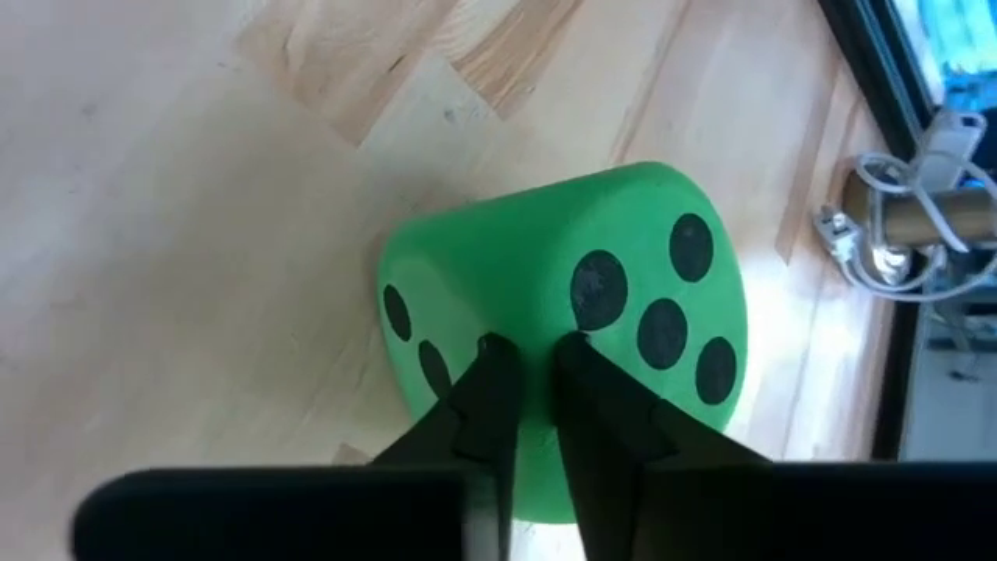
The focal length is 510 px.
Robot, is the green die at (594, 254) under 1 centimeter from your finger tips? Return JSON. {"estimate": false}
